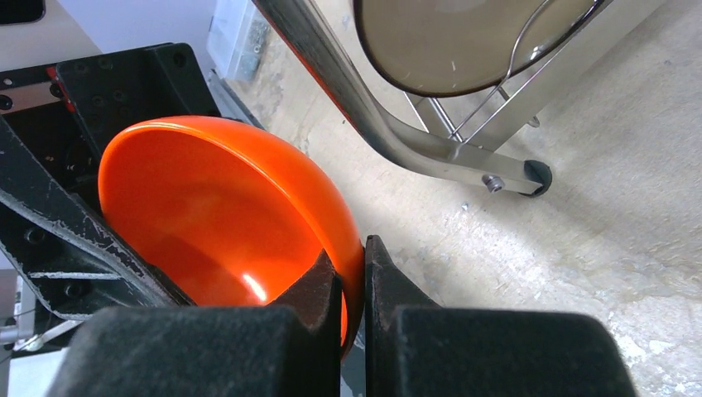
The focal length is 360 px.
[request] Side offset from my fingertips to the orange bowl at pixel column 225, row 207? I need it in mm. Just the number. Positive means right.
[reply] -56
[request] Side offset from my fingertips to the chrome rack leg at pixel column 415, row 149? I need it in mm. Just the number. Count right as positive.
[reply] 24
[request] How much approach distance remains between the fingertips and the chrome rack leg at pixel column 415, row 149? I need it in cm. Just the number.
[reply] 2.1
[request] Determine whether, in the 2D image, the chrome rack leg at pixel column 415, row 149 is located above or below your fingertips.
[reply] above
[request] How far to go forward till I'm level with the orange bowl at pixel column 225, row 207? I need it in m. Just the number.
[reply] 0.016
